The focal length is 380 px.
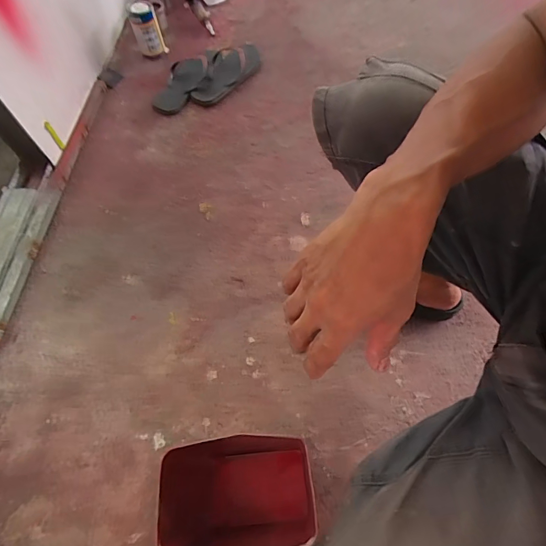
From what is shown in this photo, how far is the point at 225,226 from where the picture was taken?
0.853 meters

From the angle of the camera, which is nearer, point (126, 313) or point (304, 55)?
point (126, 313)

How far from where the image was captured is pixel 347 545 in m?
0.370

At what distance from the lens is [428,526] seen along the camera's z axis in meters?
0.356

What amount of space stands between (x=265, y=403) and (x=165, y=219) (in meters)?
0.461

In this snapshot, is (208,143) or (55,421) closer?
(55,421)

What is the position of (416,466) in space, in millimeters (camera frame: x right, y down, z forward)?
(155, 208, 407)

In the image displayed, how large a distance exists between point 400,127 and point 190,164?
680 millimetres

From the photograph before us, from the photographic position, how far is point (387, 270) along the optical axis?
26.1 centimetres

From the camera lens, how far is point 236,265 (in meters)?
0.808

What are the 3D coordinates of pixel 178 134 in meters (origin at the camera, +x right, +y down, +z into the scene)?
(-0.238, -0.352, 0.965)

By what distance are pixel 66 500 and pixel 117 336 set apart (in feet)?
0.912

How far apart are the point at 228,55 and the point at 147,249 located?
62.2 cm

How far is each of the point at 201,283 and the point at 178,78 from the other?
2.100 ft

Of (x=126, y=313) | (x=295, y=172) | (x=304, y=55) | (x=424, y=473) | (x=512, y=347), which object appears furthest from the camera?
(x=304, y=55)

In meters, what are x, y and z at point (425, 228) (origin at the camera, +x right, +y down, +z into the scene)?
(0.102, -0.030, 0.251)

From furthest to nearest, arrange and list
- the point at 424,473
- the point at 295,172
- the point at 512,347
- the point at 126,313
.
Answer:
the point at 295,172, the point at 126,313, the point at 424,473, the point at 512,347

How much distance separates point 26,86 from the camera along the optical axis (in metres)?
0.813

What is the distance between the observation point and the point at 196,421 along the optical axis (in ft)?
2.198

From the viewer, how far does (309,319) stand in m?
0.301

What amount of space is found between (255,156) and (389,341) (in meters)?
0.726

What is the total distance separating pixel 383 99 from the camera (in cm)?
35.7

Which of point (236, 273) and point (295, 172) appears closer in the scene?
point (236, 273)
